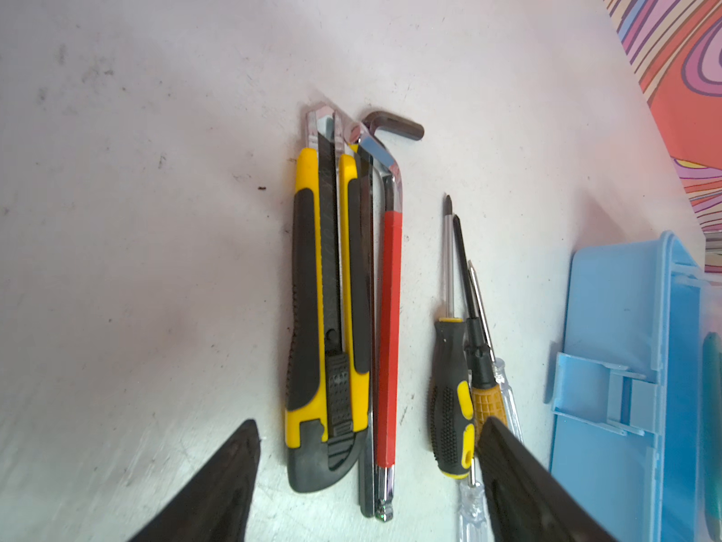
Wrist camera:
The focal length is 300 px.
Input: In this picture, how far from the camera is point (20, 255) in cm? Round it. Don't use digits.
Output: ten centimetres
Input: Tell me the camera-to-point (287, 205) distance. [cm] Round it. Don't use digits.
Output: fifteen centimetres
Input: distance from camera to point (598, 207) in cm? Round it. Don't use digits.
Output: thirty-four centimetres
